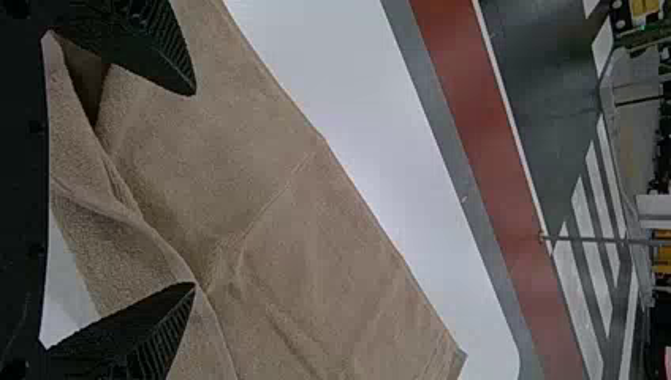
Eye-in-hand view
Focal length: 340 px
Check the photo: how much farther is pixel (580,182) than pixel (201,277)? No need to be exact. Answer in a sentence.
Pixel (580,182) is farther by 13 ft.
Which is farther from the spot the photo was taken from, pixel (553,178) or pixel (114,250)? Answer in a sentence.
Pixel (553,178) is deeper.
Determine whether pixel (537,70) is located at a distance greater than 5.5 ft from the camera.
Yep.
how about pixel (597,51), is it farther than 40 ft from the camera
Nope.
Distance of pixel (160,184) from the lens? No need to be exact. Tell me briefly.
Maybe 1 ft.
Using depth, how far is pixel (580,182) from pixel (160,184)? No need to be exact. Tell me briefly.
roughly 16 ft
